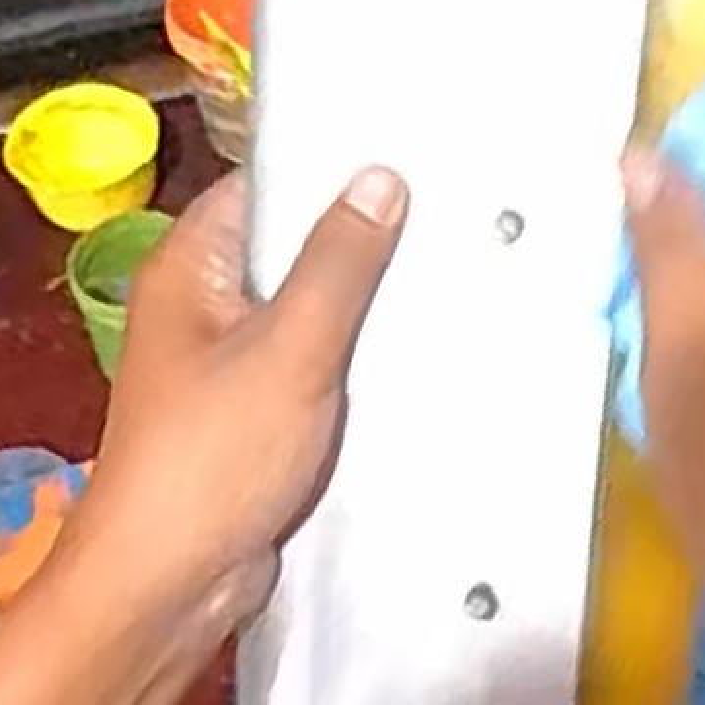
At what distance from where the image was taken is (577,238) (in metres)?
0.367

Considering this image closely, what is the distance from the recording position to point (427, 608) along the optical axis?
394 mm

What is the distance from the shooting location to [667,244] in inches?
13.87

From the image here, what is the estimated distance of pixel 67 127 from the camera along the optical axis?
1191mm

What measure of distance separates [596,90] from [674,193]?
1.25 inches

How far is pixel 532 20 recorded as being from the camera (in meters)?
0.362

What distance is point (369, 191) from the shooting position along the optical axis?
372 mm

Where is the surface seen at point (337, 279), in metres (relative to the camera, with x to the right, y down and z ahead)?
(-0.003, -0.017, 0.368)

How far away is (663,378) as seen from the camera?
34.8 centimetres

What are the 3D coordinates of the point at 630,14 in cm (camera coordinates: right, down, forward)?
(6.5, -7.8, 35.8)

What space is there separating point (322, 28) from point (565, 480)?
0.416 feet

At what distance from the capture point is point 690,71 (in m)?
0.354

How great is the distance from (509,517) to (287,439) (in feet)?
0.207

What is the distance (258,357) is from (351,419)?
0.116ft

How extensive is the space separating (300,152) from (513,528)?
0.359 feet

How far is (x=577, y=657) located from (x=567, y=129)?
0.440ft

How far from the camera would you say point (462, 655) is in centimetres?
39.4

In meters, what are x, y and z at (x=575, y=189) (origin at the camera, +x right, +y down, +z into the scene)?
(0.054, -0.039, 0.366)
